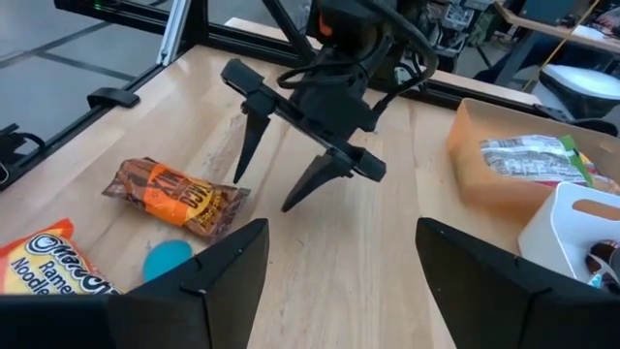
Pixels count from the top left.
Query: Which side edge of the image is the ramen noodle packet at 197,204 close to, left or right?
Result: Left
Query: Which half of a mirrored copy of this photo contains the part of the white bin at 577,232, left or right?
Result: Left
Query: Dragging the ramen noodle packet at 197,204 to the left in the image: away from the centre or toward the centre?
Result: Away from the centre
